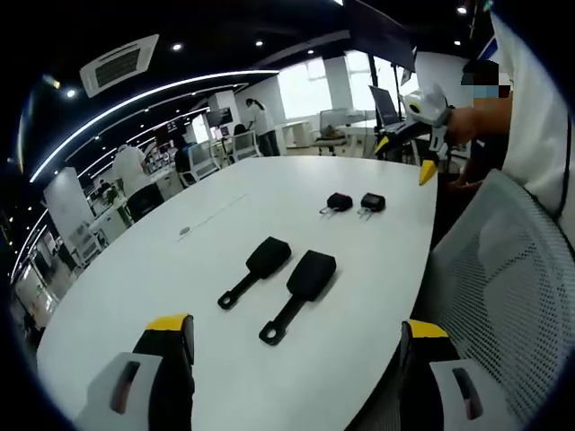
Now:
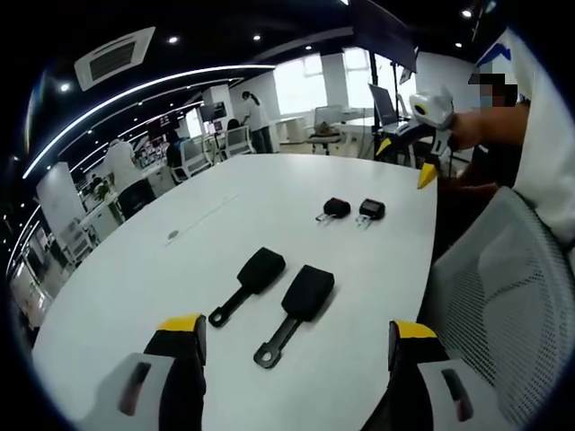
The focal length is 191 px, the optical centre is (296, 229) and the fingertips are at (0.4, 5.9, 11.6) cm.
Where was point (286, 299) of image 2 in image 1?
[290, 281]
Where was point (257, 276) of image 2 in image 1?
[264, 262]
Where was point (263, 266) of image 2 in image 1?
[270, 253]
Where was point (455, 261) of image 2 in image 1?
[451, 247]
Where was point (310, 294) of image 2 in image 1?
[314, 276]
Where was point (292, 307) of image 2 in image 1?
[296, 288]
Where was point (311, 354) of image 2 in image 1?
[314, 331]
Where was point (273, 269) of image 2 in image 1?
[279, 256]
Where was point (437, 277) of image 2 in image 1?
[435, 263]
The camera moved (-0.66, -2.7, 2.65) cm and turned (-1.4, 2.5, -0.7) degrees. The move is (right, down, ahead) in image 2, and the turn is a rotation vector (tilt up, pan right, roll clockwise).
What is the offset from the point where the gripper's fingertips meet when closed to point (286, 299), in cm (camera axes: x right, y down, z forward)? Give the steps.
Same point in image 1: (290, 281)
Lens distortion: too large to triangulate
Depth ≈ 24.6 cm
Right of the camera ≈ -1.4 cm
Down from the camera ≈ 9.5 cm
From the fingertips = (right, down, depth) − fingertips = (-1.4, 9.5, 24.6) − (0.4, 5.9, 11.6) = (-1.8, 3.6, 13.0) cm
Between the fingers? no
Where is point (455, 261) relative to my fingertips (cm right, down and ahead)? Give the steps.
Same point in image 1: (451, 247)
Lens distortion: too large to triangulate
Depth ≈ 21.3 cm
Right of the camera ≈ 24.2 cm
Down from the camera ≈ 4.9 cm
From the fingertips = (right, down, depth) − fingertips = (24.2, 4.9, 21.3) − (0.4, 5.9, 11.6) = (23.8, -1.0, 9.7) cm
Between the fingers? no
